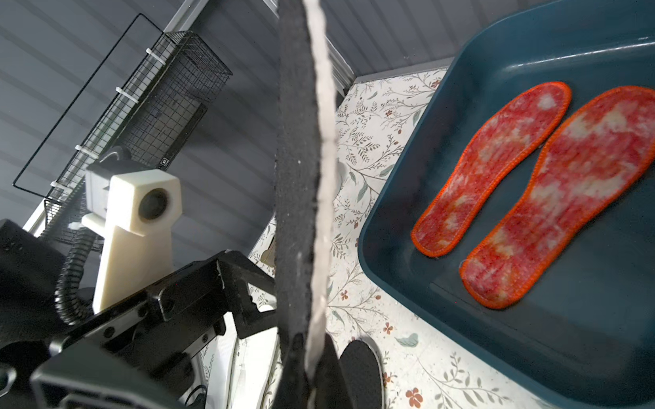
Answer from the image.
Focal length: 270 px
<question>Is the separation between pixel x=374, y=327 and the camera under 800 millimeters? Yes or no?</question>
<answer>Yes.</answer>
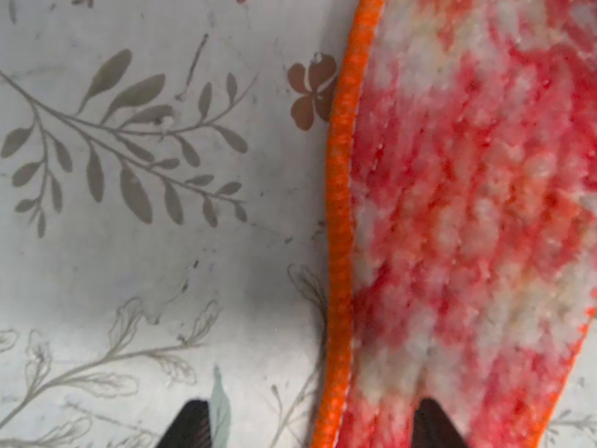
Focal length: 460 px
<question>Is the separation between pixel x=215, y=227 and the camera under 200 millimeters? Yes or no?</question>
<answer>Yes.</answer>
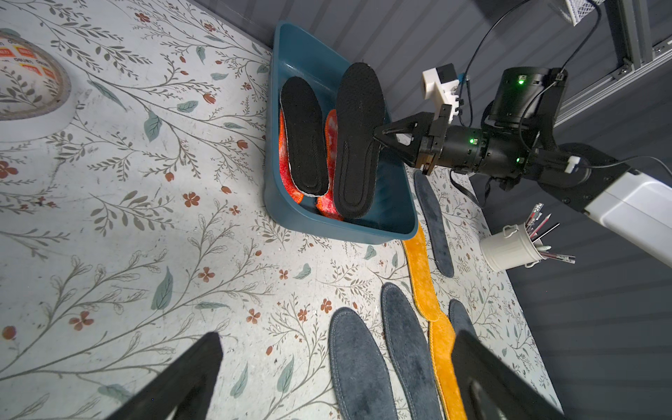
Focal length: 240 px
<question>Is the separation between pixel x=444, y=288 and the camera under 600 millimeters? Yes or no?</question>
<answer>Yes.</answer>
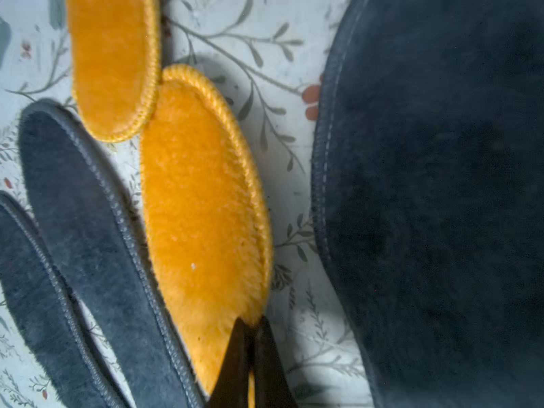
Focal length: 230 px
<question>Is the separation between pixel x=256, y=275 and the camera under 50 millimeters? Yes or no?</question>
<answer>No.</answer>
